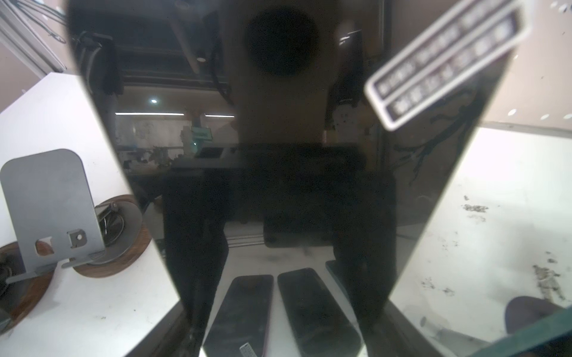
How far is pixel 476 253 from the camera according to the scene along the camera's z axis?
0.760 feet

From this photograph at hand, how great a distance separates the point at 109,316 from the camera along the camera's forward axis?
8.10 inches

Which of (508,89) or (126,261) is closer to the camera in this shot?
(126,261)

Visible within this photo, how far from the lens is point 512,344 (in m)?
0.096

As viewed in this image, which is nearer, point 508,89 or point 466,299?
point 466,299

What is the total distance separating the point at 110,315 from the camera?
20.6 centimetres

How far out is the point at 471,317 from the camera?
20.1cm

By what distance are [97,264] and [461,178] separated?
468 millimetres

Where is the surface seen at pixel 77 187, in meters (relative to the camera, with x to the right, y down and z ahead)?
(-0.189, 0.010, 0.183)

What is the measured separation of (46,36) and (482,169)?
80.7 cm

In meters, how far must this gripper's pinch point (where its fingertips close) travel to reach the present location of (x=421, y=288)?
0.199

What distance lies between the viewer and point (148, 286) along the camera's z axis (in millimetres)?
219

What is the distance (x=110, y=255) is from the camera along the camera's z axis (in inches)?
8.86

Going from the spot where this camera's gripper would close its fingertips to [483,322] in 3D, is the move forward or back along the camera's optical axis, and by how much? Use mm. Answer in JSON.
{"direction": "forward", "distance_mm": 104}

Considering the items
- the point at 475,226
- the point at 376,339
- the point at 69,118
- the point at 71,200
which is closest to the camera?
the point at 376,339

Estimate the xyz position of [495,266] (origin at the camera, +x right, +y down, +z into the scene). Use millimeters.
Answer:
(237, 94, 224)

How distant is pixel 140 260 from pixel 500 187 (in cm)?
47.0

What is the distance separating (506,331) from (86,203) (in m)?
0.417

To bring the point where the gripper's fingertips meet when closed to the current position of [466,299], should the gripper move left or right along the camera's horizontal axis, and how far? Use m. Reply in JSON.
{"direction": "right", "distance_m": 0.190}

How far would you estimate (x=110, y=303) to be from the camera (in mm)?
211

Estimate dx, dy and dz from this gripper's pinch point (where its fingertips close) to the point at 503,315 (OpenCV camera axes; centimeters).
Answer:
(22.1, 8.1, 10.7)

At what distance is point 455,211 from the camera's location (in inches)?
10.10

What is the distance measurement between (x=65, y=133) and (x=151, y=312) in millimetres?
324

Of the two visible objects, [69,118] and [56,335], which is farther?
[69,118]

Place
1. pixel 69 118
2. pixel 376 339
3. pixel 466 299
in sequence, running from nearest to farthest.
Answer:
pixel 376 339
pixel 466 299
pixel 69 118

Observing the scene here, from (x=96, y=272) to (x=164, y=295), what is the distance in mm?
82

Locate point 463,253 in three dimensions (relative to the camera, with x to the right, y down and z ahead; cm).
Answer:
(20.8, 8.4, 23.1)
